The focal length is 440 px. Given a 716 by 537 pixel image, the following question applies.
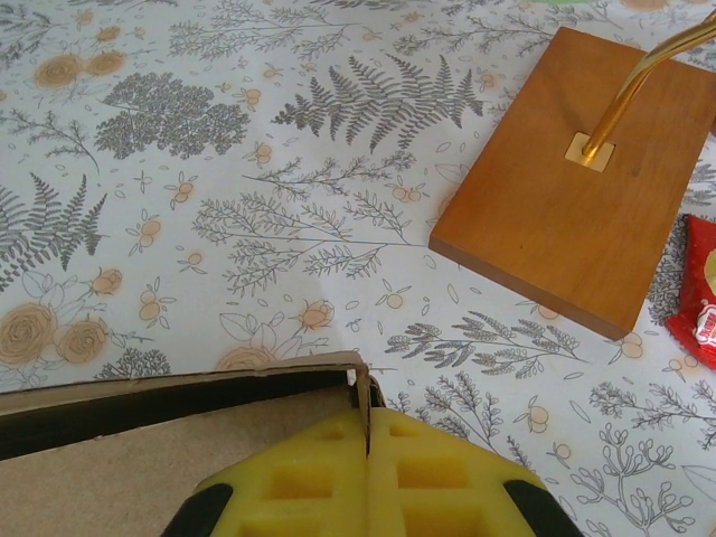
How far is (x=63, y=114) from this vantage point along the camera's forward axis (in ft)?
1.142

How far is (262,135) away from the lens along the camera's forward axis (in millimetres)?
324

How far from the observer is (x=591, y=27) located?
35.2 centimetres

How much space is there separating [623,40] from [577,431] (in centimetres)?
30.6

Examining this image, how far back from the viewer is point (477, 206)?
266 millimetres

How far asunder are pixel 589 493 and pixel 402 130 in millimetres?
250

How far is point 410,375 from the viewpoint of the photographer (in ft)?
0.795

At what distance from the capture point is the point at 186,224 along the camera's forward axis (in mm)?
295

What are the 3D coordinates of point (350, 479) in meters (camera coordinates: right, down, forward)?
(-0.002, 0.032, 0.065)

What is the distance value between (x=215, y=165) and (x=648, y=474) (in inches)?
12.64

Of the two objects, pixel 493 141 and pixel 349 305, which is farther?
pixel 493 141

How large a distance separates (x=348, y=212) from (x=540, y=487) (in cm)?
24.1

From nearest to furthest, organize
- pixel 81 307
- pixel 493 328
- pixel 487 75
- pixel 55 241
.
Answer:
pixel 493 328 < pixel 81 307 < pixel 55 241 < pixel 487 75

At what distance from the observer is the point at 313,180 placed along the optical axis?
303 millimetres

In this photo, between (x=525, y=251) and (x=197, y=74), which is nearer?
(x=525, y=251)

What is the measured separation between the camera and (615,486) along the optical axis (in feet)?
0.699

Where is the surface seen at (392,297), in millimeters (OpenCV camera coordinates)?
(18, 17, 263)
